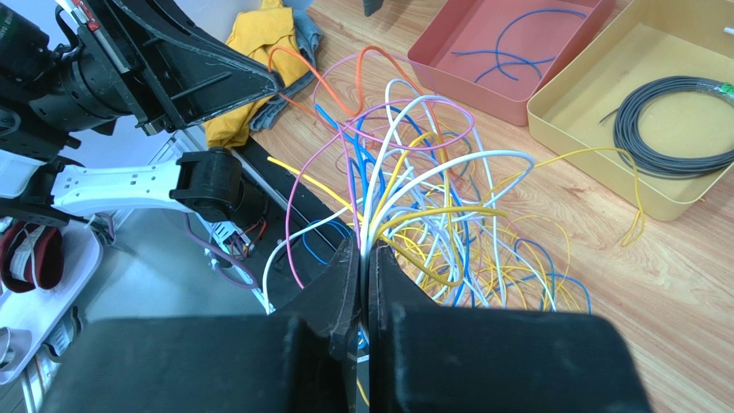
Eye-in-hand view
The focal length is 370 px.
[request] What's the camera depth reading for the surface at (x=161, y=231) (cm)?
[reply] About 67.7cm.
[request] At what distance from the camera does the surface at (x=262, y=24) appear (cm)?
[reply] Its depth is about 64.6cm.
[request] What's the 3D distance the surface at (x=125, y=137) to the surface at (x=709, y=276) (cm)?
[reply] They're about 86.3cm apart.
